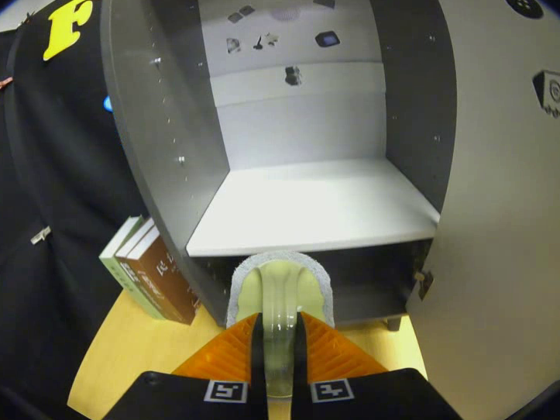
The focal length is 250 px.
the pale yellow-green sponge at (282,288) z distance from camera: 6 in
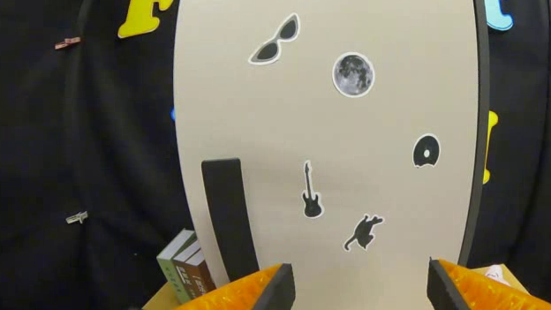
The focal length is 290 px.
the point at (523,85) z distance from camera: 25 in
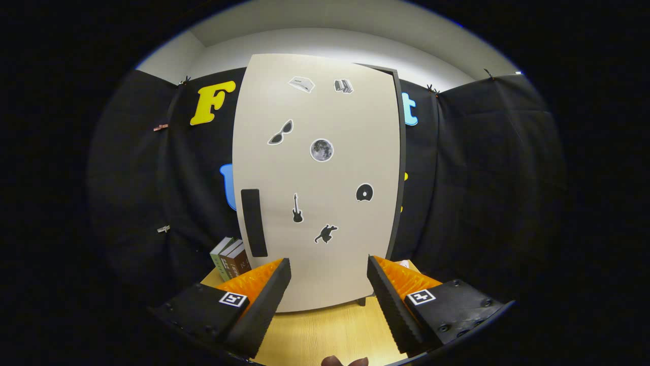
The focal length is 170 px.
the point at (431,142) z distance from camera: 30 in
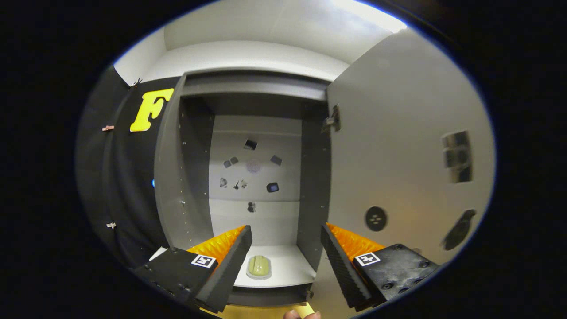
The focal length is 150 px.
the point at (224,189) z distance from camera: 20 in
